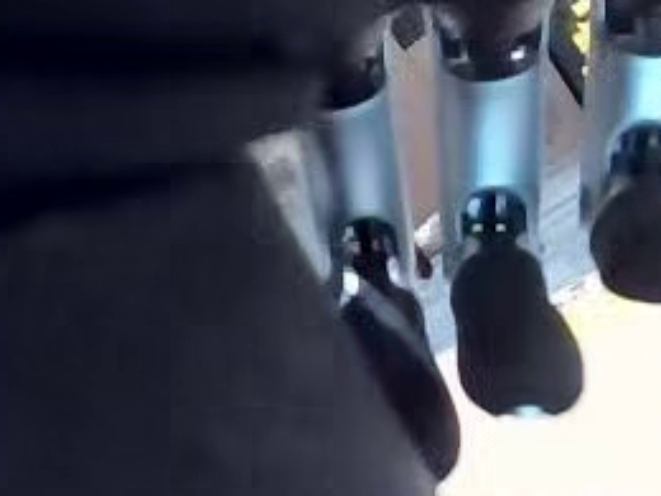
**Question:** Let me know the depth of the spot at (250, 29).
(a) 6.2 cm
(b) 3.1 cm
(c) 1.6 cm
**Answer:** (a) 6.2 cm

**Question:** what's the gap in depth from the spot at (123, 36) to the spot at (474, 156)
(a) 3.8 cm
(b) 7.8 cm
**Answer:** (b) 7.8 cm

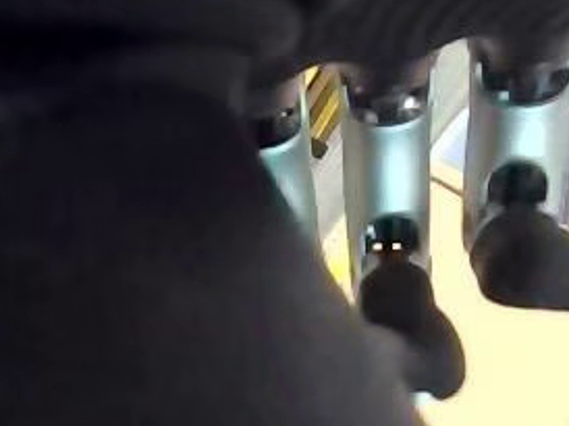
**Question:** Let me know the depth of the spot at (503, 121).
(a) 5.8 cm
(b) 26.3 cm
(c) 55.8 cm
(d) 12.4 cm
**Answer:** (d) 12.4 cm

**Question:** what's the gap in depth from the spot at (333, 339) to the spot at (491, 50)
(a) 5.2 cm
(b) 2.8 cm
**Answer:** (a) 5.2 cm

